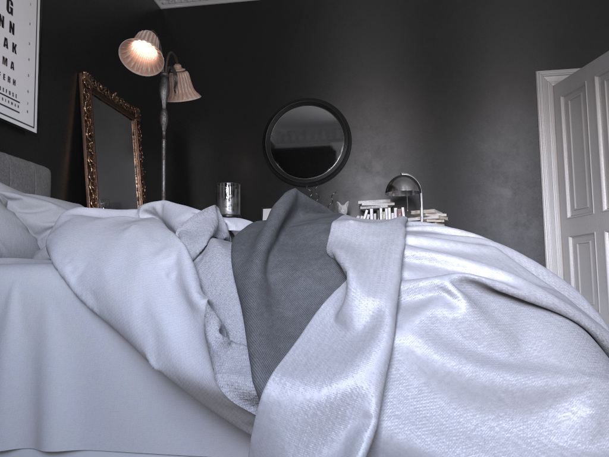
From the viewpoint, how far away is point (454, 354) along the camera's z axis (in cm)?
113

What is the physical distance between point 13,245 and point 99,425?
1038 mm

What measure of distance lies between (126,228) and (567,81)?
4655mm

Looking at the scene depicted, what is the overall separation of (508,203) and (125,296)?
176 inches

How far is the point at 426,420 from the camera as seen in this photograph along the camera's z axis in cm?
109

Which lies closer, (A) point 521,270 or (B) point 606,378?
(B) point 606,378

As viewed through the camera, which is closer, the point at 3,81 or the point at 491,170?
the point at 3,81

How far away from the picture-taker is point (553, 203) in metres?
5.05

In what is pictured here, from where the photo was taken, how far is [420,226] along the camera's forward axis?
65.0 inches

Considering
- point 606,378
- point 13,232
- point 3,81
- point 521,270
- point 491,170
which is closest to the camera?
point 606,378

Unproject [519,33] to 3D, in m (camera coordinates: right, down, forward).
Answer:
(2.13, -2.03, 5.22)

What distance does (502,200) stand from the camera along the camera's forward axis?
16.8ft

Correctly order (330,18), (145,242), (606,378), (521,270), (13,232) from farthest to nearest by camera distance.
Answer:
(330,18) → (13,232) → (145,242) → (521,270) → (606,378)

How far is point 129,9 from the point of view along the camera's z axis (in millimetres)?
5046

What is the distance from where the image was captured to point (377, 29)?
5.43 m

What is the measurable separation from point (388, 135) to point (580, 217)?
193cm

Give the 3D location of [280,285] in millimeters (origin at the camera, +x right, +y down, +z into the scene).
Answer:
(-60, 117, 1321)

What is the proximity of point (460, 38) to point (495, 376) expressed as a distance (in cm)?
492

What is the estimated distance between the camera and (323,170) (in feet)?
17.6

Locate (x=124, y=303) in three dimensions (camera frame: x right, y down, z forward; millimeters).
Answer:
(-479, 170, 1400)

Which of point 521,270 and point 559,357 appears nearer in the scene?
point 559,357

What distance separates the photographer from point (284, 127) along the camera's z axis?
5.46m

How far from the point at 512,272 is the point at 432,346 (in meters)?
0.37
